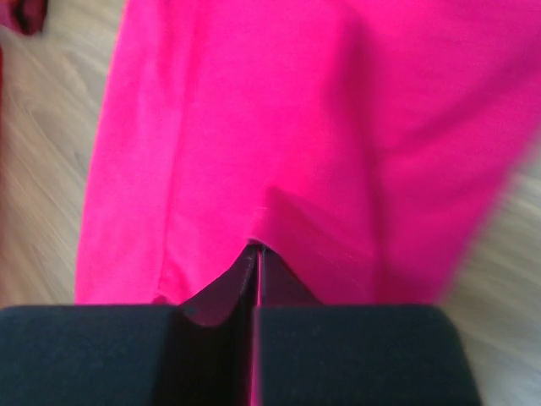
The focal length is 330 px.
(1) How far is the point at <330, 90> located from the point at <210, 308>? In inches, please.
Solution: 4.2
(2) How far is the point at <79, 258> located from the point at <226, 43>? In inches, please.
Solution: 8.5
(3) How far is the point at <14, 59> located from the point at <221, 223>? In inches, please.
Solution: 13.1
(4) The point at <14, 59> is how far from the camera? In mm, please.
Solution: 347
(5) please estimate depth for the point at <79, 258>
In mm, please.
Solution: 277
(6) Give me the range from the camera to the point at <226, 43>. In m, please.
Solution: 0.173
